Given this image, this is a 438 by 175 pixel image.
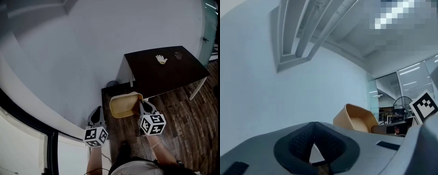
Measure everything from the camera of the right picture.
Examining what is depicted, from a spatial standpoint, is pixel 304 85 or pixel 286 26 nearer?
pixel 286 26

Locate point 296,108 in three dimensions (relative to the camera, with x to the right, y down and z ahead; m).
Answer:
(-0.526, 0.352, 1.059)

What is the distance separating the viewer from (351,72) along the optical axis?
7.253 ft

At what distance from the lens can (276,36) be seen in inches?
18.70

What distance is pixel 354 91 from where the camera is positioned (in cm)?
208.2

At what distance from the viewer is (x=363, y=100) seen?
2359mm

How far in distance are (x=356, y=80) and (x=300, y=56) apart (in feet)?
5.960

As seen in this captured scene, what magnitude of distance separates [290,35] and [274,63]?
0.477m

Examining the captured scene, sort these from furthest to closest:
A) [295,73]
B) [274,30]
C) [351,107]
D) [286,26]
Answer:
[295,73] → [286,26] → [274,30] → [351,107]

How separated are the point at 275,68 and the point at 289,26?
0.629 metres

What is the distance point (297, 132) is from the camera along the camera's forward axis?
66 millimetres

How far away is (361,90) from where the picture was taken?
234.3 cm

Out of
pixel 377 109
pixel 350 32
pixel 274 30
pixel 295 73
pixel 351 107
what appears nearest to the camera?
pixel 351 107

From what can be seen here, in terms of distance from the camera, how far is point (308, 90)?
124.4 cm

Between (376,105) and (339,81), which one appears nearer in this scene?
(339,81)

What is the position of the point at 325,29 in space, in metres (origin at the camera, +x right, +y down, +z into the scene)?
(-0.016, -0.760, 0.774)

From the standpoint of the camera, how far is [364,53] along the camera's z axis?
10.895ft

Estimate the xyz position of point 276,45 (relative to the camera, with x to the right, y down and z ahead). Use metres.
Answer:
(-0.570, -0.483, 0.589)

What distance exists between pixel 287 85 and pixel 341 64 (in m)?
1.531

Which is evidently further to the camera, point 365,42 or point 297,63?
point 365,42

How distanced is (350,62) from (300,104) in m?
2.054

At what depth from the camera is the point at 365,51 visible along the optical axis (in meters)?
3.165

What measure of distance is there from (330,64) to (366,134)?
1752 mm
